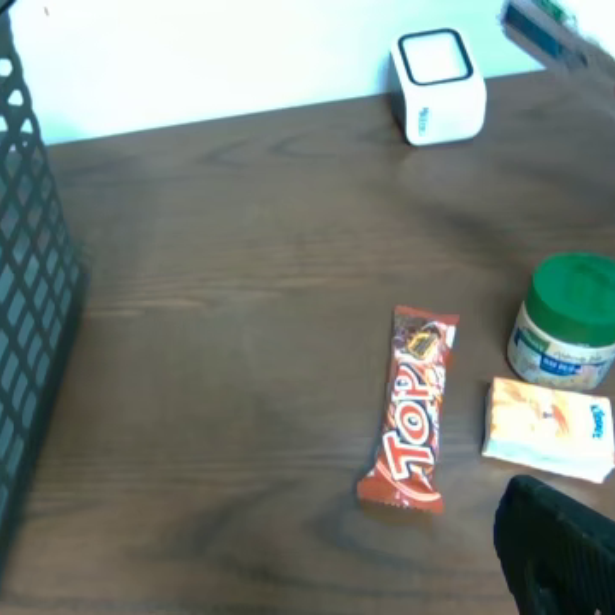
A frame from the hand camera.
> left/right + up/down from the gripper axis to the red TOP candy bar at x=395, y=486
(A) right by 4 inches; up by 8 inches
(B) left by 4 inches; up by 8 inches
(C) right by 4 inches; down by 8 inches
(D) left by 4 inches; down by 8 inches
(C)
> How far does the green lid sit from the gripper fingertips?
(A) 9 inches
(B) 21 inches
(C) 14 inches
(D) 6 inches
(C)
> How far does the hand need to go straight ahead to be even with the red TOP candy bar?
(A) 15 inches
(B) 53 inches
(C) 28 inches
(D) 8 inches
(D)
